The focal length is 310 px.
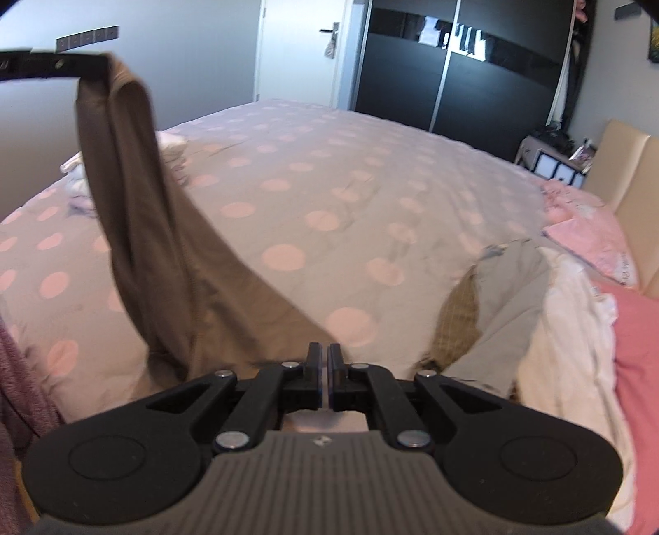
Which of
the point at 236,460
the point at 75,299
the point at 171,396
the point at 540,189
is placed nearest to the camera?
the point at 236,460

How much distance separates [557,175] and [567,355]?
5.058 ft

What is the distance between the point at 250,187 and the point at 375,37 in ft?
7.229

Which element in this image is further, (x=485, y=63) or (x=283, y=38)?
(x=283, y=38)

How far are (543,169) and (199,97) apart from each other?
8.130ft

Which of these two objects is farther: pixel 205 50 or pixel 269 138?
pixel 205 50

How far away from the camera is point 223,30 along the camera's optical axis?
1.809 m

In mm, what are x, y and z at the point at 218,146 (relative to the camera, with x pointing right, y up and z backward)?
(-356, 438, -924)

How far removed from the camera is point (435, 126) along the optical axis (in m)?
2.196

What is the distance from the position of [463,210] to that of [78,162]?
101.2 centimetres

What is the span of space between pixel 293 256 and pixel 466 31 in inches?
94.47

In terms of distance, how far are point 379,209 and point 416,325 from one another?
1.137 feet

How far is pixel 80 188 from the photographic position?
52.7 centimetres

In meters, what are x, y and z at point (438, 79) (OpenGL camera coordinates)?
(0.891, 1.558, -1.952)

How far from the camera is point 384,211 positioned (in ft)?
2.344

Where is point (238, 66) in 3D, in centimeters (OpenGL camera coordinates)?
(-76.8, 187.0, -220.1)

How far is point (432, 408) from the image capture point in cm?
7.2

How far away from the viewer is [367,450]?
2.07 inches

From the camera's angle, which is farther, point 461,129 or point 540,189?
point 461,129

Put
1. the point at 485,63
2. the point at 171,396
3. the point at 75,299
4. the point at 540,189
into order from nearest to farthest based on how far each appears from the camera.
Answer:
the point at 171,396 → the point at 75,299 → the point at 540,189 → the point at 485,63

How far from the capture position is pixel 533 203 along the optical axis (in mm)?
975

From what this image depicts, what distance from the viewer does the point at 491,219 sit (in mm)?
790

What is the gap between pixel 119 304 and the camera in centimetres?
40.8
